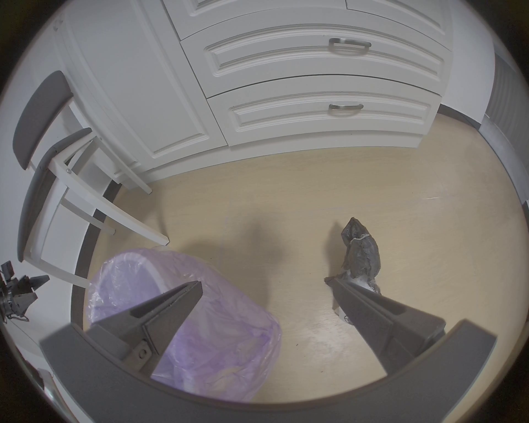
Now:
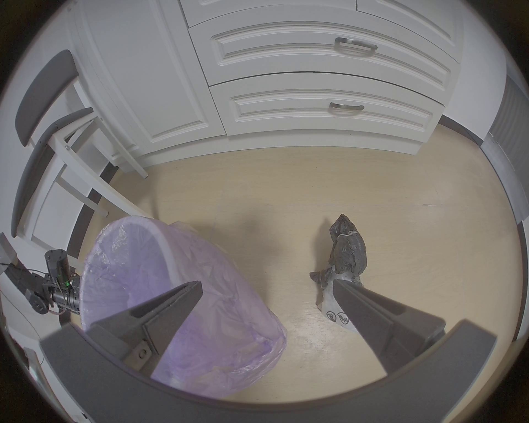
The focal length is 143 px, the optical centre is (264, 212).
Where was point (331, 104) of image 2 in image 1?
[330, 106]
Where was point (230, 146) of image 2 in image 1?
[232, 156]
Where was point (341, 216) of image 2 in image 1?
[352, 219]
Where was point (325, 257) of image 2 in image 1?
[338, 261]
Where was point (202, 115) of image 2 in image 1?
[202, 128]
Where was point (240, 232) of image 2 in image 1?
[250, 242]
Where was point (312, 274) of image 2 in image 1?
[326, 280]
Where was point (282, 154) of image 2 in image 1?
[285, 159]
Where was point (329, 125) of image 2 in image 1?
[330, 127]
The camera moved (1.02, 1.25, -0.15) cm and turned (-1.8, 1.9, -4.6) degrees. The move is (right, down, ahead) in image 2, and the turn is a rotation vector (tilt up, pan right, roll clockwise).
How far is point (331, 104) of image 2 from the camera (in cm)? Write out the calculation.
Match in image 1: (330, 106)
Lens distortion: too large to triangulate
Depth by eye ≈ 33.7 cm
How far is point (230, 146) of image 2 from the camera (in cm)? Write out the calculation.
Match in image 1: (232, 156)
Lens distortion: small
Without the rotation = (232, 156) rotated by (1.8, -1.9, 4.6) degrees = (231, 148)
Shift in y = 148 − 146 = 2 px, too small to triangulate
Depth by eye ≈ 53.4 cm
